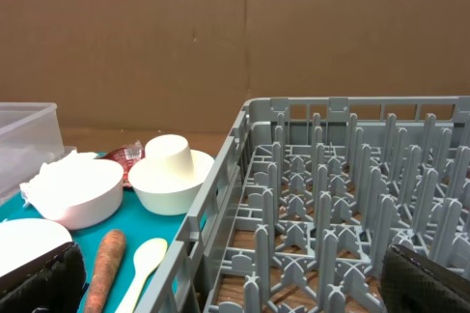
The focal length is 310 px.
I need to line up with the grey dish rack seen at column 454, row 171. How far sideways? Give it in centimeters. Answer in a sentence.
Answer: The side offset from the fingertips to the grey dish rack works out to 27.5 cm right.
How far must the arm move sideways so the gripper is aligned with the brown stick? Give it in centimeters. Answer in a sentence.
Answer: The sideways correction needed to align the end effector with the brown stick is 13.0 cm left.
Straight-line distance, gripper fingertips to the teal tray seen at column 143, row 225? Give it in centimeters. Answer in a sentence.
Answer: From the end effector fingertips to the teal tray it is 33.3 cm.
The brown stick: still ahead of the fingertips after they advance 40 cm in the direction they face? Answer yes or no.
Answer: no
